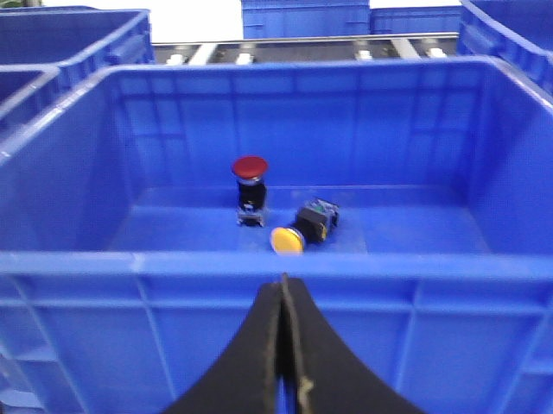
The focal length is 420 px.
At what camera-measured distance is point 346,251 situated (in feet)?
1.458

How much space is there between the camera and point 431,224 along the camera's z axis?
475 mm

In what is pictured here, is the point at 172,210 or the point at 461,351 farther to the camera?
the point at 172,210

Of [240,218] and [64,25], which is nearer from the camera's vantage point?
[240,218]

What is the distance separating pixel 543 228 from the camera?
33.9 cm

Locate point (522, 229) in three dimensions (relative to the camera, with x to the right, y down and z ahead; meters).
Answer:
(0.215, 0.028, 0.372)

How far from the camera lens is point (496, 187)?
0.424m

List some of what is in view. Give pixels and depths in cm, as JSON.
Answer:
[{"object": "yellow button", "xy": [289, 241], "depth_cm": 43.1}, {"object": "red button", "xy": [250, 169], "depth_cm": 45.0}]

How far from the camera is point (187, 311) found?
0.227 m

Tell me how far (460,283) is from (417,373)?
75 mm

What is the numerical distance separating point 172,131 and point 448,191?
342 millimetres

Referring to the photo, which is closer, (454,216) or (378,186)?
(454,216)

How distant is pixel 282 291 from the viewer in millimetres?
104

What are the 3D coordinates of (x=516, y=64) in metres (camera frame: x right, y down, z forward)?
(0.284, -0.156, 0.503)

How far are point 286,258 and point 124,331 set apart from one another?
106 mm

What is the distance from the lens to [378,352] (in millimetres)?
239

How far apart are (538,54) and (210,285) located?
1.445ft

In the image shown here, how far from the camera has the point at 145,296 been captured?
0.217 meters
